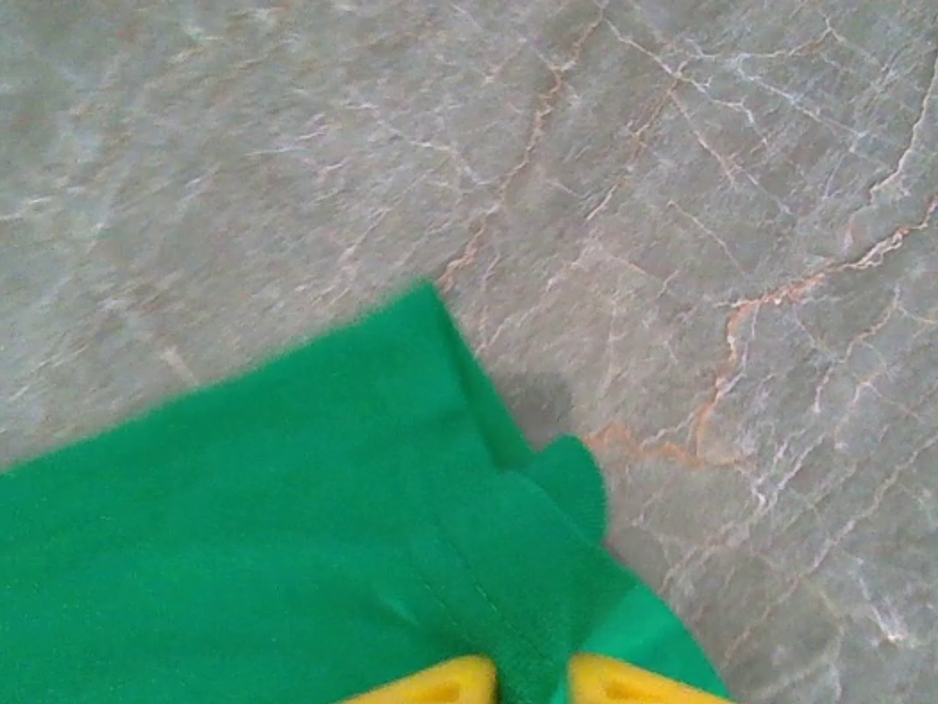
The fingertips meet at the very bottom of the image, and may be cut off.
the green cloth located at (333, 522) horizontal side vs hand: left
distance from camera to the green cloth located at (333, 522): 5.9 inches
